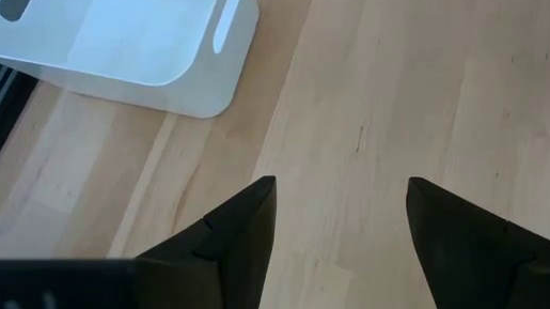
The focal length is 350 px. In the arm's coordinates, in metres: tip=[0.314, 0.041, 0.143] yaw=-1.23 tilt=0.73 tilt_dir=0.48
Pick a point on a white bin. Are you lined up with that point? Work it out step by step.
White bin: at (131, 32)
Where the gripper would land if it went straight down: (349, 240)
Gap right in the image ~ -0.201 m
Gap up in the image ~ 0.193 m
Image right, in the arm's axes = (cos(yaw), sin(yaw)) = (cos(-1.23), sin(-1.23)) = (0.334, -0.942)
Image up, in the arm's axes = (-sin(yaw), cos(yaw)) = (0.942, 0.334)
Move = gap right * image right + gap up * image up = -0.201 * (0.334, -0.942) + 0.193 * (0.942, 0.334) = (0.115, 0.254) m
New position = tip + move = (0.314, 0.041) + (0.115, 0.254) = (0.429, 0.295) m
Length of the move = sqrt(0.115**2 + 0.254**2) = 0.279 m
Lined up (within 0.02 m)? 0.279 >= 0.02, so no
